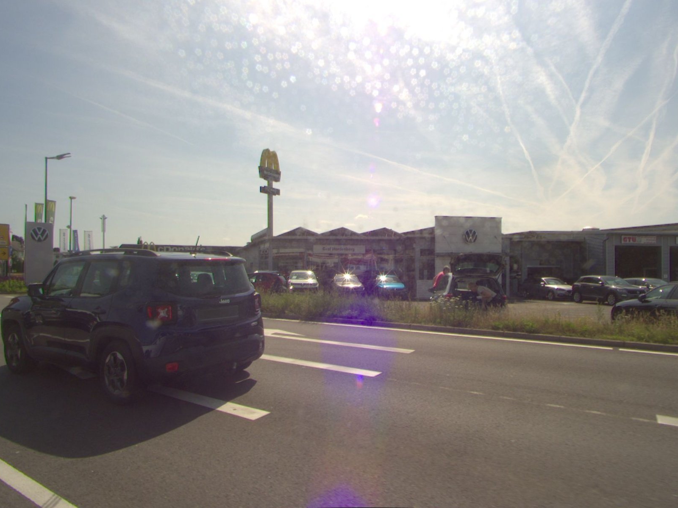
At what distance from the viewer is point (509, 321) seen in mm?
8335

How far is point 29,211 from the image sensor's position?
52.9 metres

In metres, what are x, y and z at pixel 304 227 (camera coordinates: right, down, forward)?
(-2.30, -1.71, 28.45)

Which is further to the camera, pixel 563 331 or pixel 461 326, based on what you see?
pixel 461 326

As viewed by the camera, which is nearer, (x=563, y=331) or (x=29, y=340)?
(x=29, y=340)

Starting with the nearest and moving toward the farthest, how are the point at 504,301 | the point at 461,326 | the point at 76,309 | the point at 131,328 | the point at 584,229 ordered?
the point at 131,328 < the point at 76,309 < the point at 461,326 < the point at 504,301 < the point at 584,229

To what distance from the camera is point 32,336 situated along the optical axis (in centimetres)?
556

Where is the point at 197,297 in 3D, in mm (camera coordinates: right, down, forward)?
(-1480, 441, 4447)

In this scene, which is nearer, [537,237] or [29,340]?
[29,340]

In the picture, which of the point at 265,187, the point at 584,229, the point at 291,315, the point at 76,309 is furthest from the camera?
the point at 265,187

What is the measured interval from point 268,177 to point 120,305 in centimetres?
4084

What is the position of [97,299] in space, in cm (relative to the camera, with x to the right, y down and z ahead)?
(-272, 49, 485)

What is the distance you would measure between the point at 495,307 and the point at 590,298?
54.5ft

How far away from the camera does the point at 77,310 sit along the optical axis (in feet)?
16.5

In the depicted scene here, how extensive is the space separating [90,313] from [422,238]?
918 inches

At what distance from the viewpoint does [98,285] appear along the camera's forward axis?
505cm

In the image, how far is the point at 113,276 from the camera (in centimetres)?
540

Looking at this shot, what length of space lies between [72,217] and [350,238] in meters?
27.6

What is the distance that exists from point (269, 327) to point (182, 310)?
114 cm

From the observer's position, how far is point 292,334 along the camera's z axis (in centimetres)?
879

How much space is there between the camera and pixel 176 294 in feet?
14.3

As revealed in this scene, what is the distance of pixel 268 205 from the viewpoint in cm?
4474

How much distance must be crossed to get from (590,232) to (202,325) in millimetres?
31222
